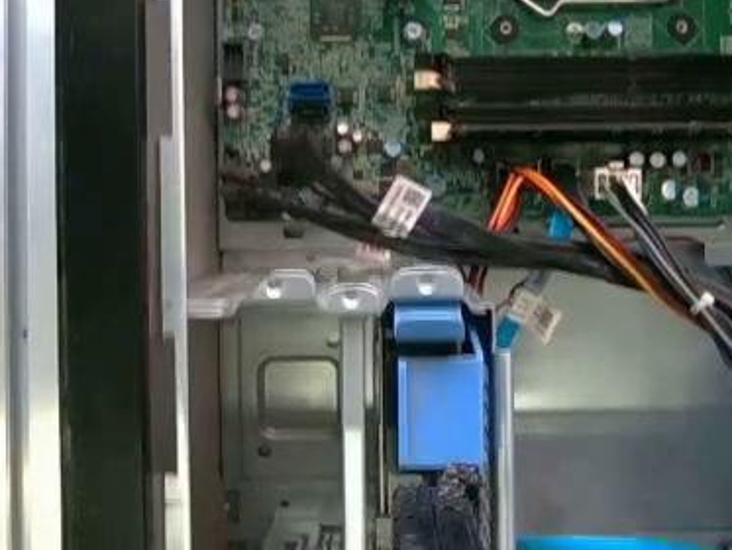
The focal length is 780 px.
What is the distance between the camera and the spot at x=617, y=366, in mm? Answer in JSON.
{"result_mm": 350}
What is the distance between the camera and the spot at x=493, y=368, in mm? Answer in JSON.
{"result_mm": 201}
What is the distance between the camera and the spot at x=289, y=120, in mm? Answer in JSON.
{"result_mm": 323}
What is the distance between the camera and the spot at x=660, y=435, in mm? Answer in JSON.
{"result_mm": 352}
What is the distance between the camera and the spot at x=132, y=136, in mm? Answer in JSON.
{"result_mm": 169}
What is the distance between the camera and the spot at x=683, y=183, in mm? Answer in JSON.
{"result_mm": 324}
